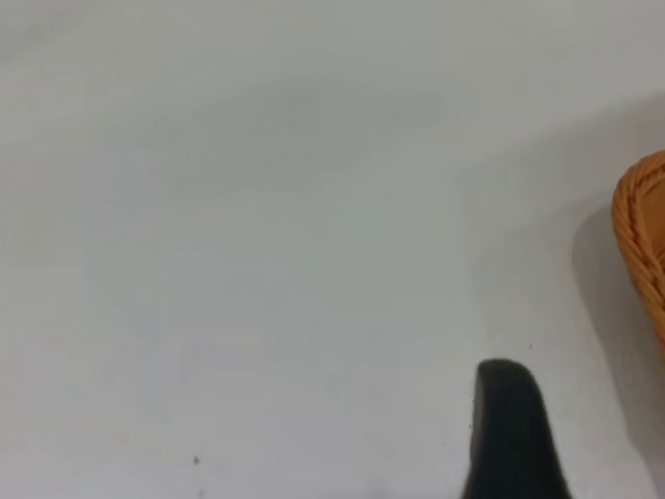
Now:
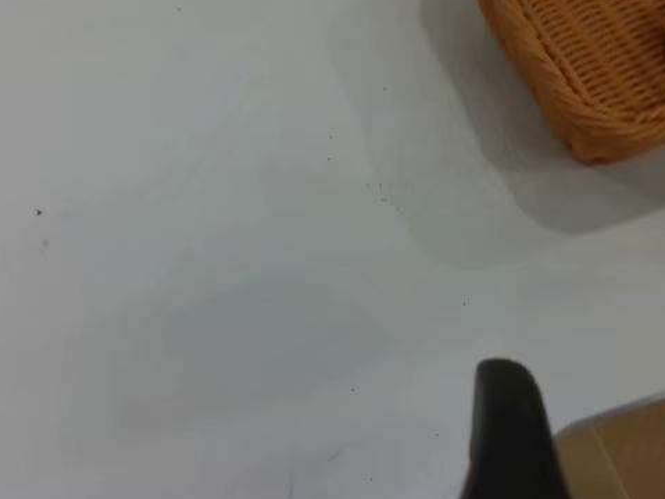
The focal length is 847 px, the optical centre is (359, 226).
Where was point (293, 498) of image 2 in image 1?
out of view
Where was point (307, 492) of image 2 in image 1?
out of view
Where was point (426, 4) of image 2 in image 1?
[579, 246]
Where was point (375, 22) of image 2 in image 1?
[523, 265]
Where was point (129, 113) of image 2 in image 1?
[279, 355]
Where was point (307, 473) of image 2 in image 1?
out of view
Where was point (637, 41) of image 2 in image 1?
out of view
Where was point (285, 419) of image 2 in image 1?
out of view
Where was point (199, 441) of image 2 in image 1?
out of view
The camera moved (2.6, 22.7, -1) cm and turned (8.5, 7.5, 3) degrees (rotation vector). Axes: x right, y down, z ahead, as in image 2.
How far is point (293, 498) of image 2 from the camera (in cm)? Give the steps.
Same point in image 1: out of view, so can't triangulate
Depth ≈ 40.4 cm
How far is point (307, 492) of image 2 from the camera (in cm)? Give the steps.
Same point in image 1: out of view, so can't triangulate
Depth ≈ 40.5 cm
